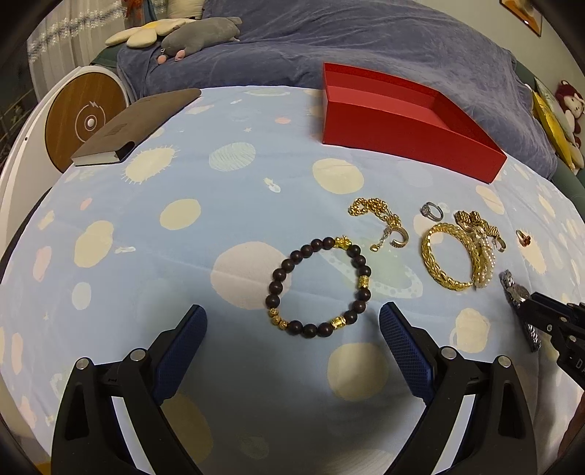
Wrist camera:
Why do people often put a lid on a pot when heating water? A lid keeps heat in, so the water boils sooner.
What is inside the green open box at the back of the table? The open box at the back is red, not green, and its contents can't be seen from here.
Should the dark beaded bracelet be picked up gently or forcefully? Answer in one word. Gently
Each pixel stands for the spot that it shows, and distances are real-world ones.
Can you estimate how far pixel x=189, y=326 is from pixel x=278, y=272? ~5.8 cm
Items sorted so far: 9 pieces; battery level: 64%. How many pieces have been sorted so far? So far, 9 pieces have been sorted.
how far away is pixel x=154, y=300 from the camera in this shot ~12.0 cm
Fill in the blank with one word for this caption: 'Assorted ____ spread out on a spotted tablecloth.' Jewelry
